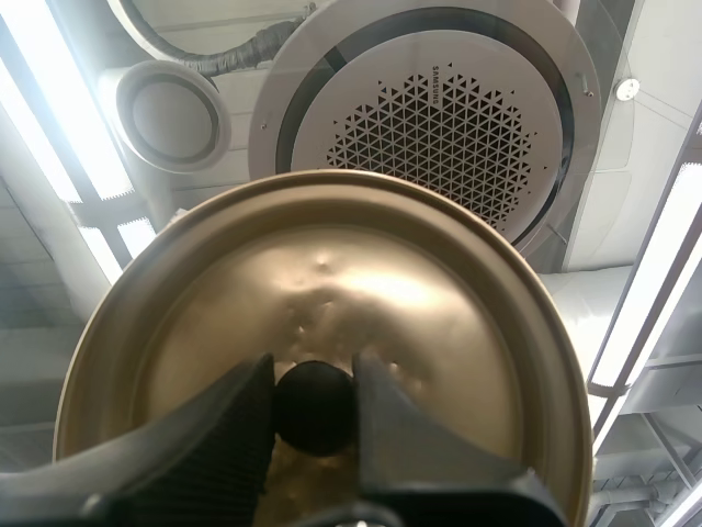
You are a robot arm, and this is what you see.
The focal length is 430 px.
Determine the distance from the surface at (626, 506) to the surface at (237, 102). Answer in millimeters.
About 3574 mm apart.

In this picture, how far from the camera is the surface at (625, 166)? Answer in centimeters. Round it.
The surface at (625, 166) sits about 139 cm away.

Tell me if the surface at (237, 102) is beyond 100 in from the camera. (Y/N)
N

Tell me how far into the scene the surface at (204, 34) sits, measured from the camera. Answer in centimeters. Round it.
Approximately 169 cm.

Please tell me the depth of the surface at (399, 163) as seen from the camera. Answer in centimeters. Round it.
I'd estimate 111 cm.

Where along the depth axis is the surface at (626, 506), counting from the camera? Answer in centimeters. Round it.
That's 297 cm.

